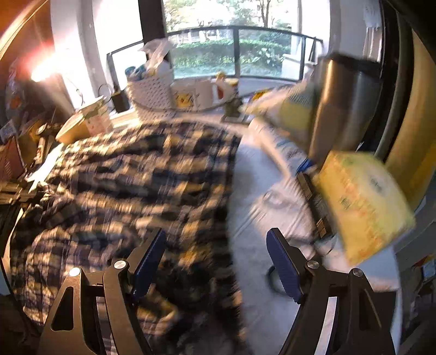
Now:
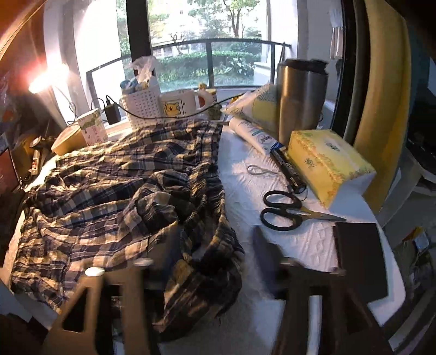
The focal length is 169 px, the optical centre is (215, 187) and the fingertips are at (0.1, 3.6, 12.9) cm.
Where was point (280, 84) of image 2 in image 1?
[319, 84]
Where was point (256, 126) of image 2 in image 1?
[282, 133]
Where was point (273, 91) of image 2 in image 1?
[309, 92]
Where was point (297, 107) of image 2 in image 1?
[340, 117]
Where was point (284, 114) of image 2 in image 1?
[320, 122]
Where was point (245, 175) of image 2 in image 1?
[259, 206]
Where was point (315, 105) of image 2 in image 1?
[363, 117]
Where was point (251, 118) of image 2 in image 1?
[277, 123]
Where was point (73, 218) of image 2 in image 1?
[59, 235]
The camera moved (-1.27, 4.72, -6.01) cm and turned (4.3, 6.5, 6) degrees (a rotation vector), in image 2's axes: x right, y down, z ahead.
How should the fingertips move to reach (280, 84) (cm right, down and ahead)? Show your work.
Same point in image 1: (319, 84)
Lens distortion: too large to triangulate
Depth ≈ 22.5 cm
Right of the camera ≈ 10.6 cm
Down from the camera ≈ -17.0 cm
From the fingertips = (right, down, depth) − fingertips = (10.6, -17.0, 22.5) − (0.1, 3.6, 12.9) = (10.5, -20.6, 9.6) cm
Would the fingertips close on that exact spot? no
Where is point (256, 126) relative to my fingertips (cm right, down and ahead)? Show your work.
Same point in image 1: (282, 133)
Lens distortion: small
Without the rotation = (282, 133) rotated by (-4.3, -6.5, -6) degrees = (255, 143)
Parallax in y = 143 − 126 = 17 px
Pixels from centre = 143 − 187 = -44 px
Depth = (focal length × move down − pixels from centre × move ahead) ÷ parallax = (169 × 4.72 − (-44) × (-6.01)) ÷ 17 = (797.68 − 264.44) ÷ 17 = 533.24 ÷ 17 = 31.4 cm
Right of the camera ≈ 8.1 cm
Down from the camera ≈ -12.1 cm
From the fingertips = (right, down, depth) − fingertips = (8.1, -12.1, 31.4) − (0.1, 3.6, 12.9) = (8.0, -15.7, 18.5) cm
Would the fingertips close on that exact spot? no
